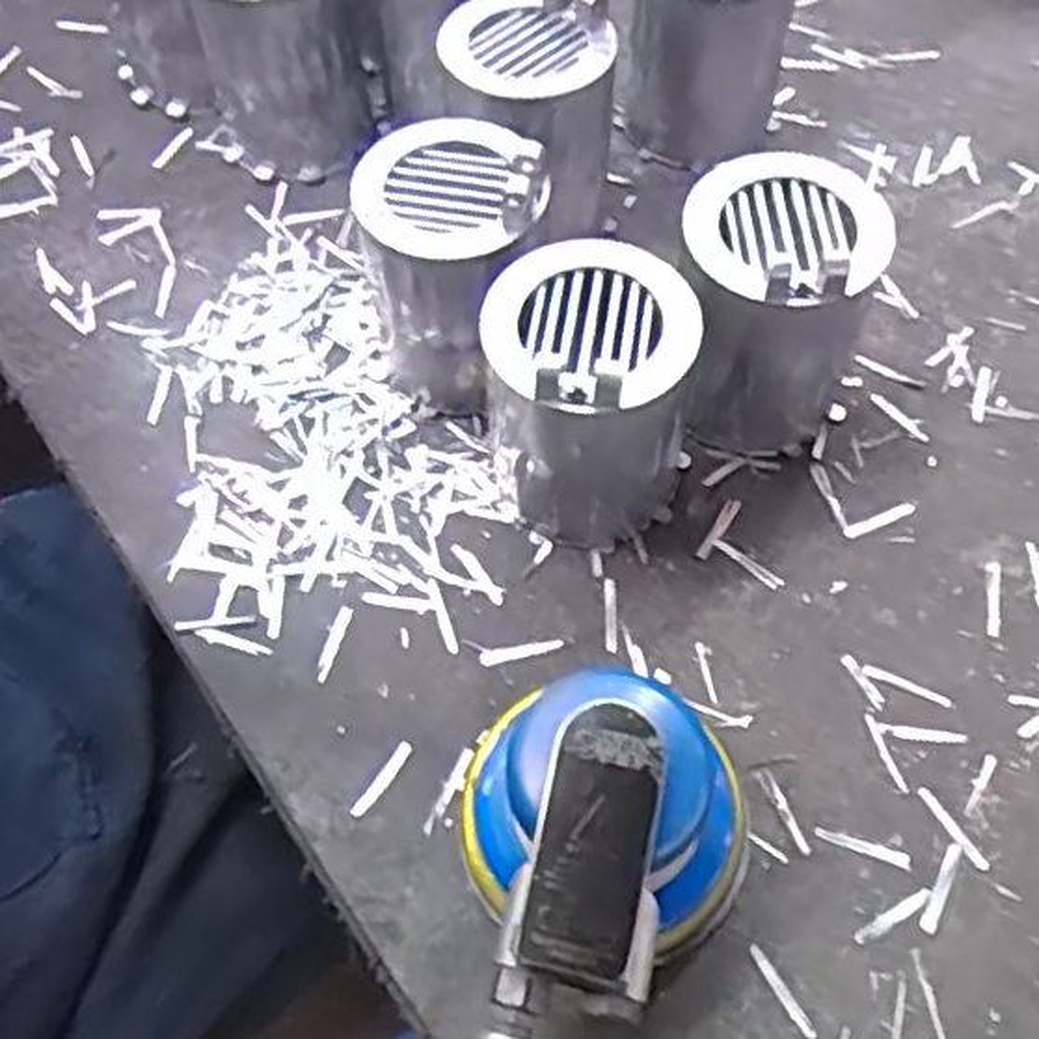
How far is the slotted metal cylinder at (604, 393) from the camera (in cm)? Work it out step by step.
Edge pixels: (591, 237), (591, 550)
True size ≈ 13.9 cm
Size in the image = 550 - 237 = 313 px
Focal length ≈ 1040 px
Depth = focal length · true size / size in the image = 1040 · 13.9 / 313 = 46.2 cm
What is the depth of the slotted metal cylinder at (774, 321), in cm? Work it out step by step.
Edge pixels: (776, 150), (776, 455)
True size ≈ 14.2 cm
Size in the image = 455 - 150 = 305 px
Depth = focal length · true size / size in the image = 1040 · 14.2 / 305 = 48.4 cm
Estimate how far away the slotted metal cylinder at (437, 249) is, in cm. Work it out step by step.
Edge pixels: (490, 122), (408, 396)
True size ≈ 13.7 cm
Size in the image = √((490 - 408)² + (396 - 122)²) = 286 px
Depth = focal length · true size / size in the image = 1040 · 13.7 / 286 = 49.8 cm
